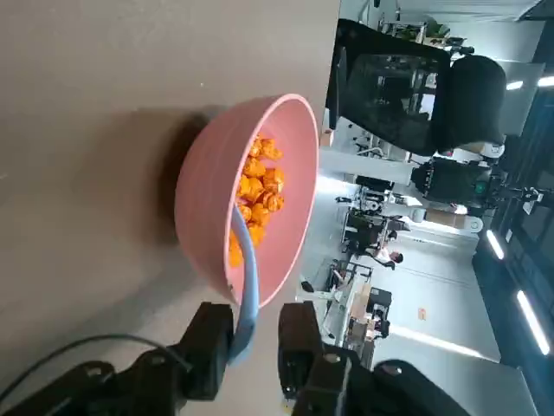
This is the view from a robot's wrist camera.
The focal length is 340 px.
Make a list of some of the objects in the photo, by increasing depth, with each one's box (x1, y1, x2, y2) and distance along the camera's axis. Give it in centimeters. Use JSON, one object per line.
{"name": "pink bowl", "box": [175, 94, 318, 307], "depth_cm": 15.9}
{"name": "orange popcorn", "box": [229, 231, 243, 267], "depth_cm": 23.2}
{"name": "orange popcorn", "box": [248, 134, 262, 158], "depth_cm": 23.3}
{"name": "orange popcorn", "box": [261, 139, 283, 160], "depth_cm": 24.3}
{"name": "orange popcorn", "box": [236, 175, 250, 198], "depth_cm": 24.3}
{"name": "orange popcorn", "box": [243, 157, 266, 178], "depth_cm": 24.4}
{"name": "orange popcorn", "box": [238, 205, 252, 223], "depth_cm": 24.9}
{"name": "orange popcorn", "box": [248, 222, 265, 247], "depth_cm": 25.4}
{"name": "orange popcorn", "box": [243, 178, 264, 203], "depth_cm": 25.6}
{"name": "orange popcorn", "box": [263, 168, 285, 194], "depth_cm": 25.7}
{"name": "orange popcorn", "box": [251, 203, 270, 227], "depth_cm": 25.8}
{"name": "orange popcorn", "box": [260, 192, 284, 212], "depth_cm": 26.1}
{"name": "black office chair", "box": [326, 19, 506, 155], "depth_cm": 116.0}

